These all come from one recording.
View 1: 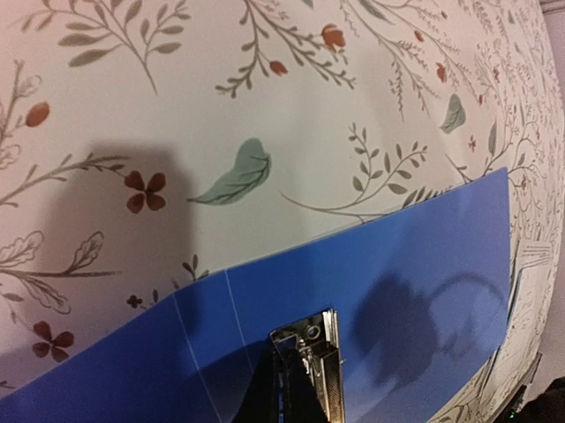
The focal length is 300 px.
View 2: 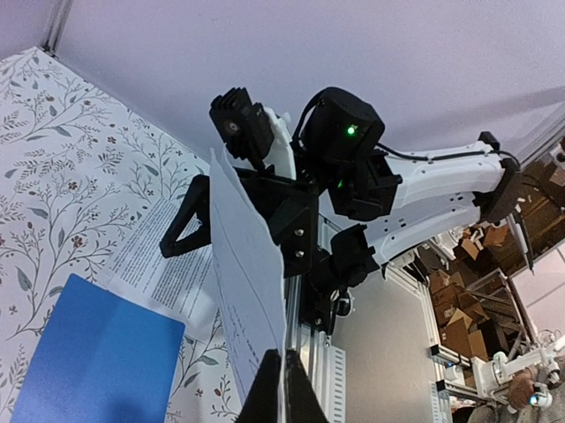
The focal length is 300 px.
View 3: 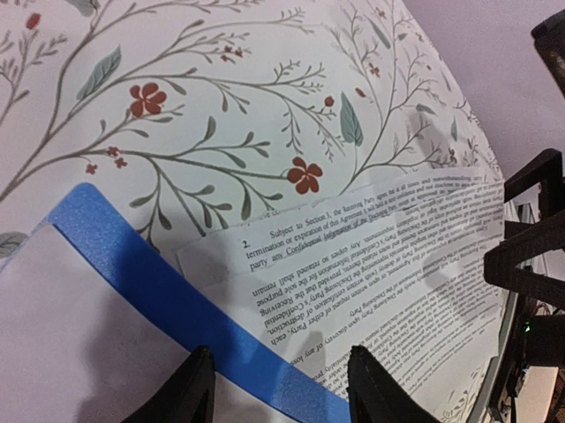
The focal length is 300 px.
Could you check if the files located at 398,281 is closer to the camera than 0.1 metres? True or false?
false
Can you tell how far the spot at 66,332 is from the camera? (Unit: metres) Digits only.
0.073
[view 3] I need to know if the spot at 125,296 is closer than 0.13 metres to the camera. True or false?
true
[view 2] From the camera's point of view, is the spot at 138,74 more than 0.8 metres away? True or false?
false
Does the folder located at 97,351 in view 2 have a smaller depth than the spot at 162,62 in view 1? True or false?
false
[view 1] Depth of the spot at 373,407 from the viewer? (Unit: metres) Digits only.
0.131
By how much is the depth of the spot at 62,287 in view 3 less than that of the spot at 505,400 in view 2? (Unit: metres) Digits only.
0.577
